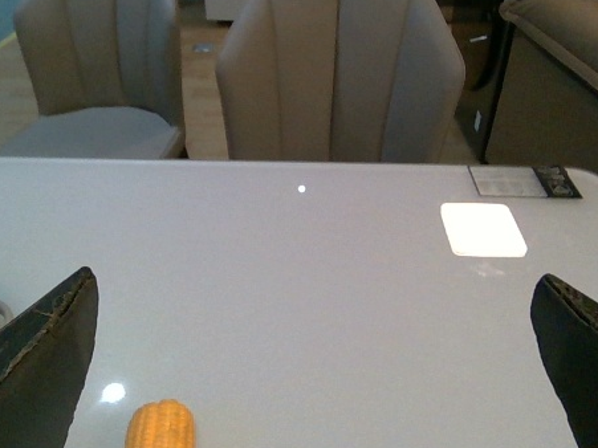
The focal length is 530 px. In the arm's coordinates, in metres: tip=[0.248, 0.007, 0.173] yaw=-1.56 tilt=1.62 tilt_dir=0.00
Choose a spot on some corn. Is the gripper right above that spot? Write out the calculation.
Corn: pixel (159, 436)
Where the gripper would land: below the image
Gap right in the image ≈ -0.095 m
Gap up in the image ≈ 0.169 m
Image right, in the arm's axes = (cos(yaw), sin(yaw)) = (cos(-1.56), sin(-1.56)) = (0.011, -1.000)
Image up, in the arm's axes = (-sin(yaw), cos(yaw)) = (1.000, 0.011)
Move = gap right × image right + gap up × image up = -0.095 × (0.011, -1.000) + 0.169 × (1.000, 0.011) = (0.168, 0.097) m
Target = tip + move = (0.248, 0.007) + (0.168, 0.097) = (0.416, 0.104) m
Length of the move = √(0.168² + 0.097²) = 0.194 m
Lined up (within 0.02 m)? 0.194 ≥ 0.02, so no
